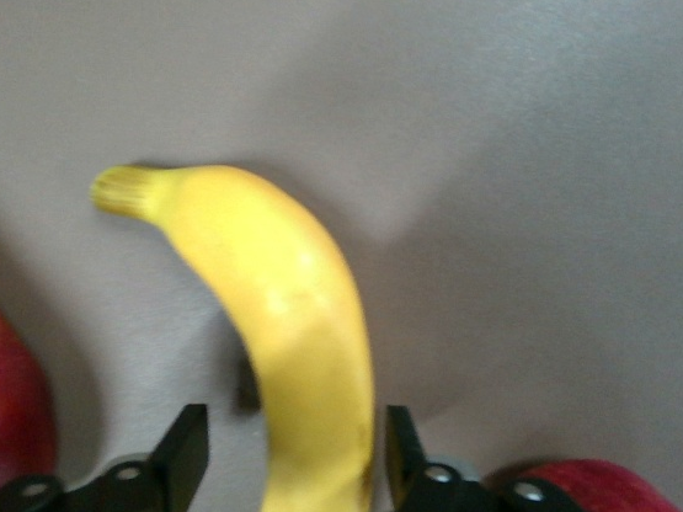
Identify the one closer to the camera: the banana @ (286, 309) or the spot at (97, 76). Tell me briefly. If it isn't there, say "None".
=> The banana @ (286, 309) is the nearer one.
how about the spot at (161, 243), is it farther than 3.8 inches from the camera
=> Yes.
